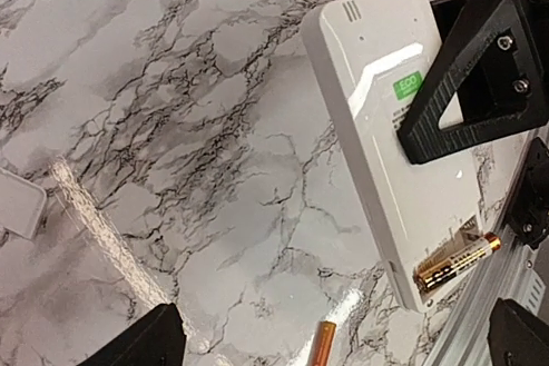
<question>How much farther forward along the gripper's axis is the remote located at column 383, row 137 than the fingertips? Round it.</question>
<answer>6cm.</answer>
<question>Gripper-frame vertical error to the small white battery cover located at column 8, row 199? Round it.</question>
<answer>Down 3cm.</answer>
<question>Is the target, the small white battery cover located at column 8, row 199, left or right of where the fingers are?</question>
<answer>Left.</answer>
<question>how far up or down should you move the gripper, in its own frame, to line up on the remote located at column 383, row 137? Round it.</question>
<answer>Up 3cm.</answer>
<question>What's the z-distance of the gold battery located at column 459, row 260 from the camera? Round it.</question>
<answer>16cm.</answer>
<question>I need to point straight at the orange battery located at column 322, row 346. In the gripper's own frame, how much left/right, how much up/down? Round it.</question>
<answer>Left 1cm and down 16cm.</answer>
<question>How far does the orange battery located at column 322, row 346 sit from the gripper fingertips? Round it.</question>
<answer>19cm.</answer>
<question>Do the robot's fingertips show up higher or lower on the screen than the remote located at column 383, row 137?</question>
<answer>Lower.</answer>
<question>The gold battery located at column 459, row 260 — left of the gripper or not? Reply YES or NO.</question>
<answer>NO.</answer>
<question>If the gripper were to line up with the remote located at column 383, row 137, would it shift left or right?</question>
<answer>Right.</answer>
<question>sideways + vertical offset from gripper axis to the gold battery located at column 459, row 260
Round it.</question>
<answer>Right 6cm and down 3cm.</answer>
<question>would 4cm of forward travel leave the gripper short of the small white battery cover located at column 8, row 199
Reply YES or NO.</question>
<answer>YES.</answer>
